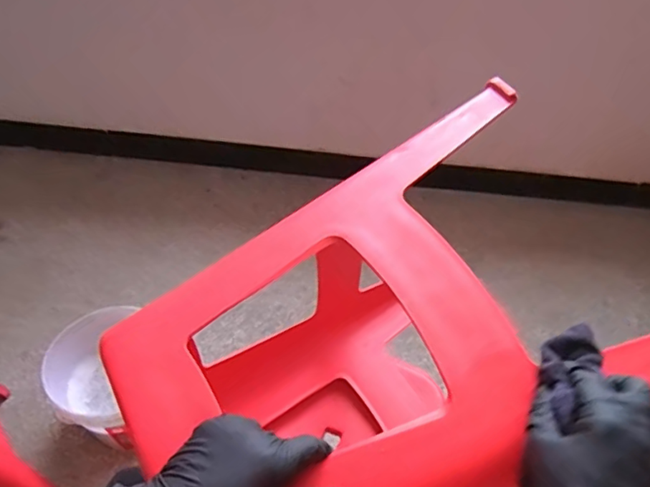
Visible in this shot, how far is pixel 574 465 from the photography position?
31.0cm

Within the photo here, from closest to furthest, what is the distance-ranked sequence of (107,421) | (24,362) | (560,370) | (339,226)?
(560,370)
(339,226)
(107,421)
(24,362)

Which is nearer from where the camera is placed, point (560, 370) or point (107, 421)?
point (560, 370)

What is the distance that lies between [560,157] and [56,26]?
1.366m

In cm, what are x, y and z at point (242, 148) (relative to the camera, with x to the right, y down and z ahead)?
(-24.8, -28.5, 174.2)

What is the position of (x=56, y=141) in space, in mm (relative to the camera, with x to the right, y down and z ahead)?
(-777, -288, 1695)

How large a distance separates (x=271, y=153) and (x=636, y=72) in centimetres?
105.5

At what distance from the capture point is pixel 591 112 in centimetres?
153.6

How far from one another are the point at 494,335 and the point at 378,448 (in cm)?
12.9

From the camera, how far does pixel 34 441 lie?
3.791 ft

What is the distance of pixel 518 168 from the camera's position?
1646 millimetres

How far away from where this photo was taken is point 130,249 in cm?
149.9

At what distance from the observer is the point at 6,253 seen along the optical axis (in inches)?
58.51

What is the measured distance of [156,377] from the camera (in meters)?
0.444

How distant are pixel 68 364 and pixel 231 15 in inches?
37.46

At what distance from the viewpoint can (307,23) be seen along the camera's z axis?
5.135 feet

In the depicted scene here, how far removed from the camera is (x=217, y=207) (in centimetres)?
164.1

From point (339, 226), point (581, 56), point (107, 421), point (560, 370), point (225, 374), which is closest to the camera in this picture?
point (560, 370)

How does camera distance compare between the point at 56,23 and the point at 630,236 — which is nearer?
the point at 56,23

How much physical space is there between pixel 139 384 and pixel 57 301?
1.082 metres

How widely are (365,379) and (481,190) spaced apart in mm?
1102

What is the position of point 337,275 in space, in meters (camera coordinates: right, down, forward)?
(0.019, 0.045, 0.733)

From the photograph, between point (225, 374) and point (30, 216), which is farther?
point (30, 216)
